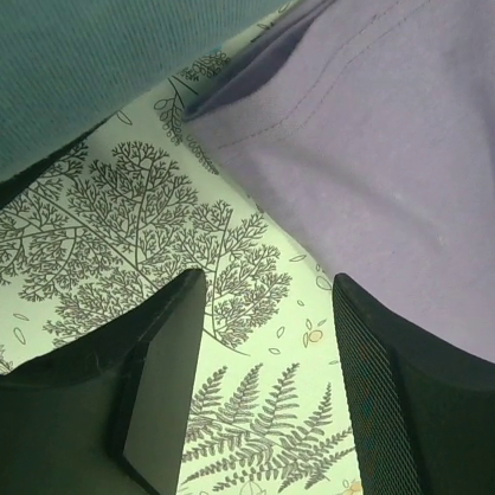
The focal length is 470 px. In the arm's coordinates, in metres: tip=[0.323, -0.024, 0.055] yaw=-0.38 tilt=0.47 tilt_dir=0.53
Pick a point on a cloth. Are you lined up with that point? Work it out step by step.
Cloth: pixel (450, 134)
Going straight down, the gripper lands at: (234, 223)
Offset right in the picture ≈ 0.091 m
Offset up in the picture ≈ 0.029 m
Picture right, in the arm's axes = (cos(yaw), sin(yaw)) = (cos(-0.38), sin(-0.38)) = (0.929, -0.371)
Picture up, in the arm's axes = (-sin(yaw), cos(yaw)) = (0.371, 0.929)
Move = offset right × picture right + offset up × picture up = 0.091 × (0.929, -0.371) + 0.029 × (0.371, 0.929) = (0.095, -0.007) m
Goal = tip + move = (0.323, -0.024) + (0.095, -0.007) = (0.418, -0.031) m
Length of the move = √(0.095² + (-0.007)²) = 0.095 m
Lined up (within 0.02 m)? 0.095 ≥ 0.02, so no
